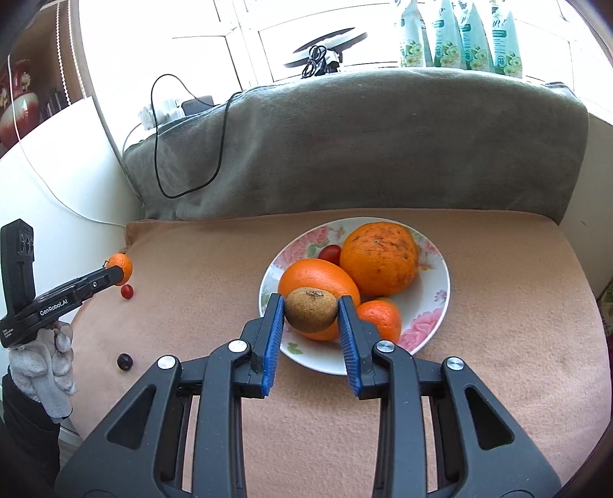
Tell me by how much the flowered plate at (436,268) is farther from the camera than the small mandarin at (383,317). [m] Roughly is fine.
Around 0.05 metres.

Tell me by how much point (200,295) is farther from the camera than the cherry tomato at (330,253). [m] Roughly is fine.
Around 0.04 metres.

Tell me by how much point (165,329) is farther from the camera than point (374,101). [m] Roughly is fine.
Around 0.04 metres.

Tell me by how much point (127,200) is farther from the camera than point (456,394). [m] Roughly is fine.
Around 0.39 metres.

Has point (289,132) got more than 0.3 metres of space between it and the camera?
No.

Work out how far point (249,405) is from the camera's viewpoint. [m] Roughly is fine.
Around 0.16 metres.

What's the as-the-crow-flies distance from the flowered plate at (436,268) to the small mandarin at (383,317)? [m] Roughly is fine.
Around 0.09 metres.

